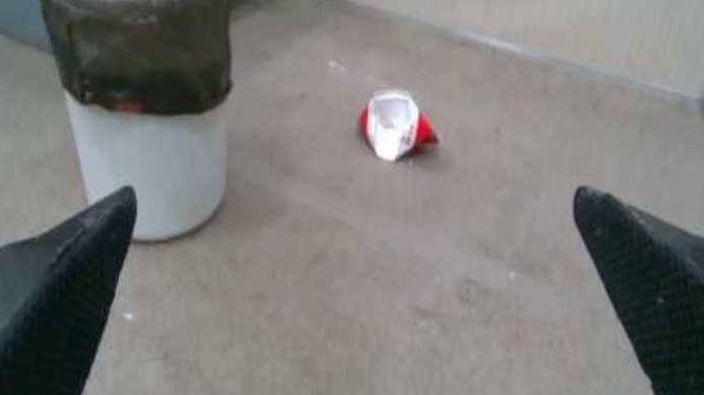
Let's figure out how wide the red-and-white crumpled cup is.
roughly 103 mm
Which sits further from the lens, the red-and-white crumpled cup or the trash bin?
the red-and-white crumpled cup
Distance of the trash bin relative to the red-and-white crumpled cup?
roughly 467 mm
